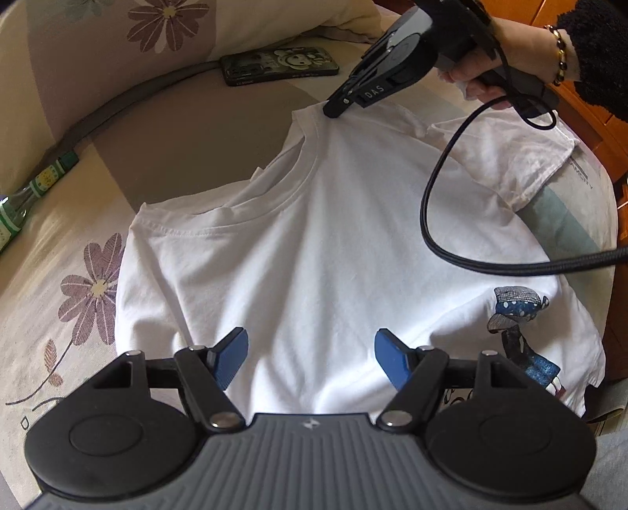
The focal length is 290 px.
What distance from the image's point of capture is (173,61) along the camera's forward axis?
0.272 m

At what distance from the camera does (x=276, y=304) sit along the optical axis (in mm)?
215

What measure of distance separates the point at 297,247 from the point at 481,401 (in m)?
0.188

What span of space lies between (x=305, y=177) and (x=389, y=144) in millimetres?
106

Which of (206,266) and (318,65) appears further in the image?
(318,65)

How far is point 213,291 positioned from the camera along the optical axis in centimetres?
21.4

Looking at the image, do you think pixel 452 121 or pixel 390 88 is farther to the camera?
pixel 452 121

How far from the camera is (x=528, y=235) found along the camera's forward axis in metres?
0.261

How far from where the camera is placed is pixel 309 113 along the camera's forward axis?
0.897 ft

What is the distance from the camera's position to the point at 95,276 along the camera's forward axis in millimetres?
208

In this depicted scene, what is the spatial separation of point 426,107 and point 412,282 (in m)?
0.256

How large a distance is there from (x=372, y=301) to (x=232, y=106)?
266 mm

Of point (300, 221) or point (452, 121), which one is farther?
point (452, 121)

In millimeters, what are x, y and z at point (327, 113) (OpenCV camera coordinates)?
(16, -152, 266)

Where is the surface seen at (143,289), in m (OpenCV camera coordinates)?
(-0.136, 0.020, 0.208)

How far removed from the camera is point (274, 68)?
32.3 cm

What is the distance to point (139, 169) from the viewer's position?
0.252m

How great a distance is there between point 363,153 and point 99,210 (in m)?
0.274

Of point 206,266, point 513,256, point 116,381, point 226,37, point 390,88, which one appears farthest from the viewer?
point 226,37

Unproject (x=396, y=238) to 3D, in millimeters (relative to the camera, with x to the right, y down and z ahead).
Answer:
(74, -22, 245)

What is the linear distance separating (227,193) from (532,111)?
288mm

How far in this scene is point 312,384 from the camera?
0.639 ft

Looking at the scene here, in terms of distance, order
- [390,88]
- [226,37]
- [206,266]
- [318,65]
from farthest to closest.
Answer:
[318,65]
[226,37]
[206,266]
[390,88]
